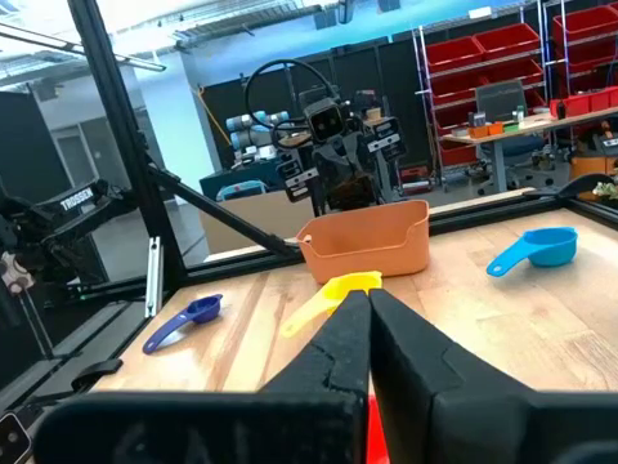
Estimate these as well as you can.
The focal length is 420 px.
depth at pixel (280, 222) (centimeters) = 227
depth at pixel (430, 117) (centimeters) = 364
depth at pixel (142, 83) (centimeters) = 455
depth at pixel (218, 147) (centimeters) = 442
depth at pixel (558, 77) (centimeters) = 341
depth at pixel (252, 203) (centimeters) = 238
